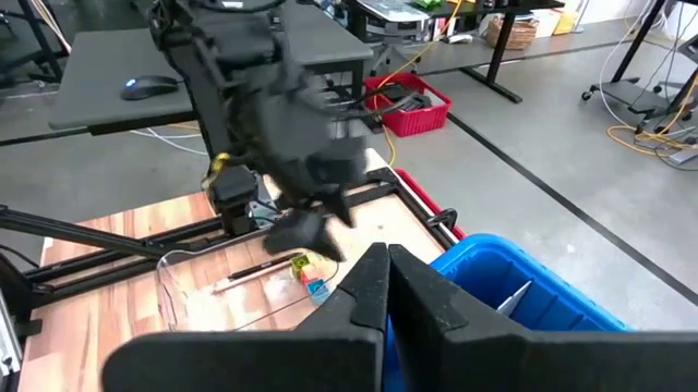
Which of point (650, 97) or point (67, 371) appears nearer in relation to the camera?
point (67, 371)

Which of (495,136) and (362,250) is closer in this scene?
(362,250)

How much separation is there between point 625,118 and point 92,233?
3478 millimetres

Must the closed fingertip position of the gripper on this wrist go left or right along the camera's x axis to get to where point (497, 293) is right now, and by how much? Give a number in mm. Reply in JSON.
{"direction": "right", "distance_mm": 183}

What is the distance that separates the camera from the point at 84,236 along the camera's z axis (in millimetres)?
548

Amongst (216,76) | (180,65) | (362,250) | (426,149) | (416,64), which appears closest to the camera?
(216,76)

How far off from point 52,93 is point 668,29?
5.47m

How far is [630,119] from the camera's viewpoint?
108.77 inches

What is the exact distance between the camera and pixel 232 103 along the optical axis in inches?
12.93

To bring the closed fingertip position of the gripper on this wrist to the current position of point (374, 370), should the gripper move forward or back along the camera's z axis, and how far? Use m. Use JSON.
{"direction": "back", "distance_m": 0.073}

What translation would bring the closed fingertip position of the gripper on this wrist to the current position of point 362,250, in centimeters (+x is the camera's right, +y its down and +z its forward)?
(0.3, 9.3, 60.6)

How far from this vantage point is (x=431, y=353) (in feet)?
0.21

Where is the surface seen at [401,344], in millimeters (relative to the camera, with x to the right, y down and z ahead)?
(11, 36, 85)

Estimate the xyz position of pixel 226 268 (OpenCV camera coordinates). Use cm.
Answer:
(-24.6, 13.8, 66.8)

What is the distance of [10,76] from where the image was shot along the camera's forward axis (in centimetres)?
266.9

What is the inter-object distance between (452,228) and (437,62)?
120.62 inches

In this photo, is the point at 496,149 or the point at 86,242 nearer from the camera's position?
the point at 86,242

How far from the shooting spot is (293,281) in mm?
656

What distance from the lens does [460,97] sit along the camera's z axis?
116.84 inches

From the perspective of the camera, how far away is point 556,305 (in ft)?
1.39

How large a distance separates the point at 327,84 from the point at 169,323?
2660 mm

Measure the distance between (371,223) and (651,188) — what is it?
231.3cm

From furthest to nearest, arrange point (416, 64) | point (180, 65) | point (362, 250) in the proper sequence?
1. point (416, 64)
2. point (362, 250)
3. point (180, 65)

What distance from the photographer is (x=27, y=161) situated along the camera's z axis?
2.05m

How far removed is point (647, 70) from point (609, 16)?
2.02m

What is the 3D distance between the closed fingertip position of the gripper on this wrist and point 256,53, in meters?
0.29

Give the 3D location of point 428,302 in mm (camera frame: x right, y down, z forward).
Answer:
(14, 21, 68)
